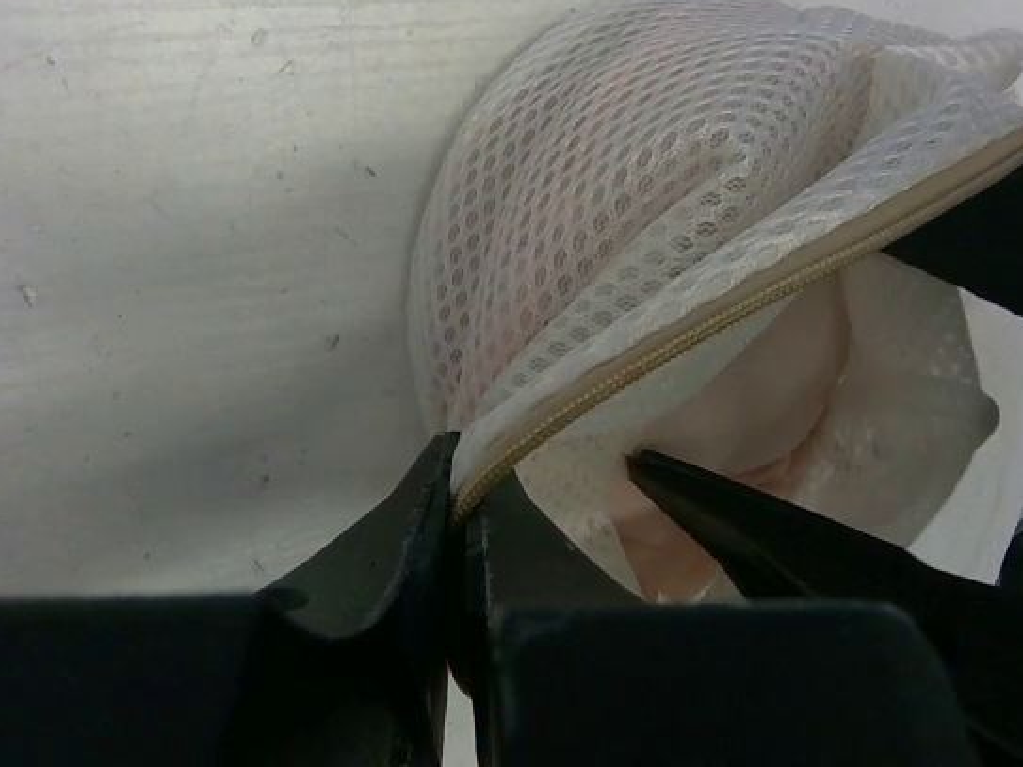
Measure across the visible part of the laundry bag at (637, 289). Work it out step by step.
Physical size: about 14.6 cm
Edge pixels: (412, 259), (969, 334)
Size in the image = sqrt((969 - 412)^2 + (334 - 259)^2) = 562 px
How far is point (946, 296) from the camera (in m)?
0.193
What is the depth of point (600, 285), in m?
0.132
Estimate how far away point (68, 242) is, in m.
0.142
